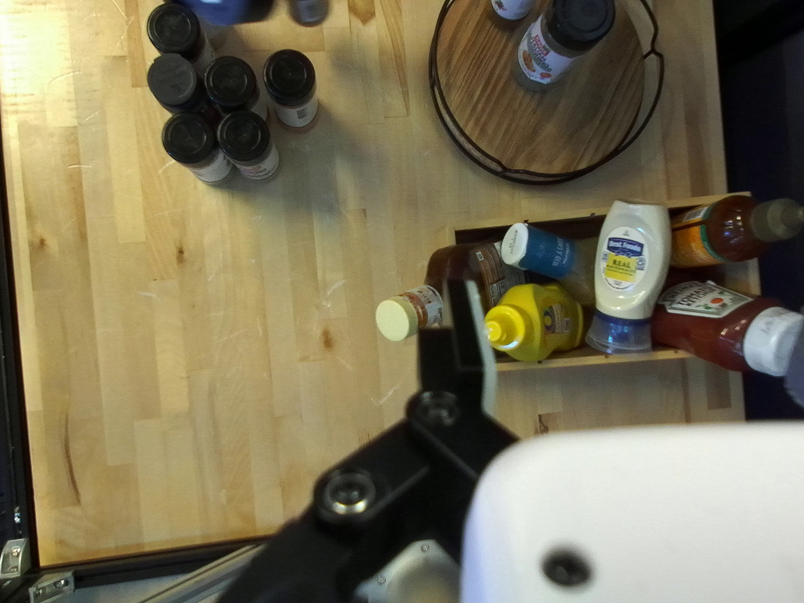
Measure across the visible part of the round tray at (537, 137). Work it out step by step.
True size ≈ 25.1 cm
Opposite edges: (432, 92), (660, 92)
Size in pixels = 660 - 432 = 228 px
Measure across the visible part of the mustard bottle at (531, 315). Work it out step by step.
True size ≈ 7.1 cm
Opposite edges: (520, 285), (547, 356)
Size in pixels = √((547 - 520)² + (356 - 285)²) = 76 px
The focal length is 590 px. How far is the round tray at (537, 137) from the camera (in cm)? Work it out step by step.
Distance = focal length × true size / size in pixels = 590 × 25.1 / 228 = 65.0 cm
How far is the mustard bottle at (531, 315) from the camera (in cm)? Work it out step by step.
Distance = focal length × true size / size in pixels = 590 × 7.1 / 76 = 55.1 cm
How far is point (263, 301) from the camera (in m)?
0.61
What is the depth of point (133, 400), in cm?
59.8
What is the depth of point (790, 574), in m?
0.07
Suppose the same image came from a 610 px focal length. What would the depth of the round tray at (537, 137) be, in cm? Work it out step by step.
Distance = focal length × true size / size in pixels = 610 × 25.1 / 228 = 67.2 cm
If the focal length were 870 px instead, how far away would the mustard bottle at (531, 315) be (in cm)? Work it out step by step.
Distance = focal length × true size / size in pixels = 870 × 7.1 / 76 = 81.3 cm
